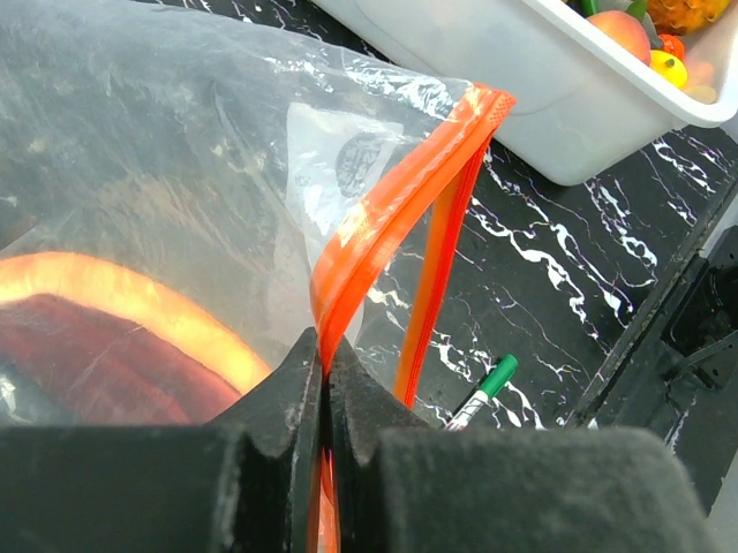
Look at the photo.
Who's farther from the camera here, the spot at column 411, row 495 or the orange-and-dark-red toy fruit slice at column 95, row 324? the orange-and-dark-red toy fruit slice at column 95, row 324
